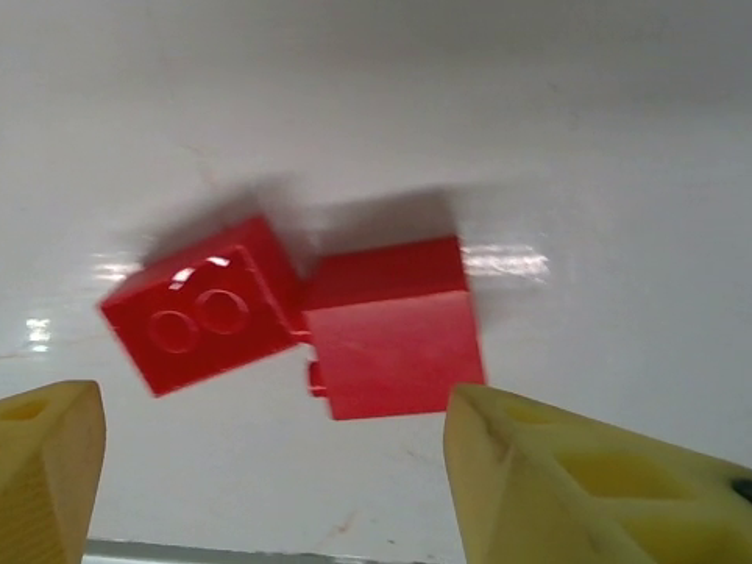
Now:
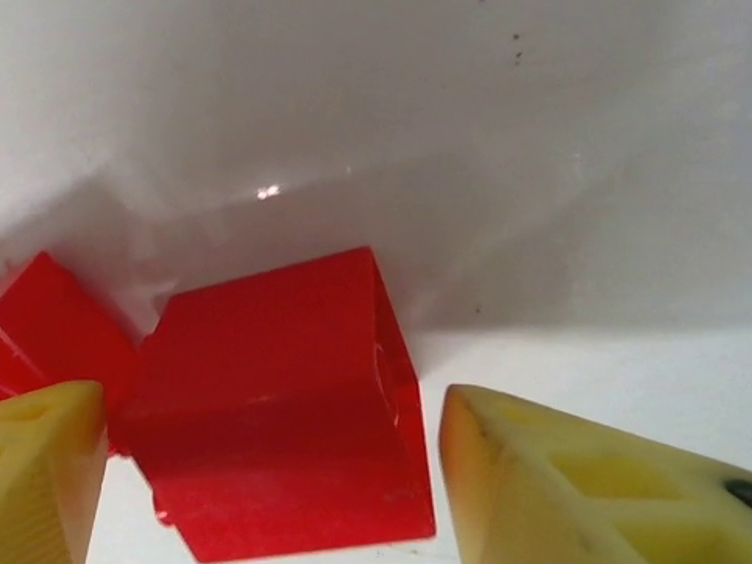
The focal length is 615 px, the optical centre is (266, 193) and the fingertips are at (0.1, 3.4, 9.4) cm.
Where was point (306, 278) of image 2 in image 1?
[416, 249]
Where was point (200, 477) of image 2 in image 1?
[344, 358]
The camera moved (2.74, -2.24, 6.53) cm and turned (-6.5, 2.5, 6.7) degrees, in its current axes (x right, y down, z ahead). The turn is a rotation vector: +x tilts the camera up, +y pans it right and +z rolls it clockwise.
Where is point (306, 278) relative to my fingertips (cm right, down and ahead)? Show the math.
Same point in image 1: (416, 249)
Lens distortion: small
With the camera's turn undone = (416, 249) rotated by (6.5, -2.5, -6.7) degrees = (389, 163)
Shift in y = 163 - 278 = -115 px
Pixels from centre = 163 - 193 = -30 px
Depth = (focal length · move down - pixels from centre · move ahead) / shift = (615 · (-2.24) - (-30) · 6.53) / (-115) = (-1377.6 - (-195.9)) / (-115) = -1181.7 / (-115) = 10.3 cm
Right of the camera = (x - centre x) · depth / focal length = (306 - 266) · 10.3 / 615 = 0.7 cm
Down from the camera = (y - centre y) · depth / focal length = (278 - 193) · 10.3 / 615 = 1.4 cm
Offset = (right, down, depth) - fingertips = (0.7, 1.4, 10.3) - (0.1, 3.4, 9.4) = (0.6, -2.0, 0.9) cm
Would closing now pinch that exact spot? no
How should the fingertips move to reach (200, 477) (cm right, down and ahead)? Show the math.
Same point in image 1: (344, 358)
Lens distortion: small
With the camera's turn undone = (344, 358) rotated by (6.5, -2.5, -6.7) degrees = (330, 276)
Shift in y = 276 - 477 = -201 px
Pixels from centre = 276 - 193 = 83 px
Depth = (focal length · move down - pixels from centre · move ahead) / shift = (615 · (-2.24) - 83 · 6.53) / (-201) = (-1377.6 - 541.99) / (-201) = -1919.59 / (-201) = 9.6 cm
Right of the camera = (x - centre x) · depth / focal length = (200 - 266) · 9.6 / 615 = -1.0 cm
Down from the camera = (y - centre y) · depth / focal length = (477 - 193) · 9.6 / 615 = 4.4 cm
Offset = (right, down, depth) - fingertips = (-1.0, 4.4, 9.6) - (0.1, 3.4, 9.4) = (-1.1, 1.0, 0.2) cm
Would closing now pinch that exact spot? maybe
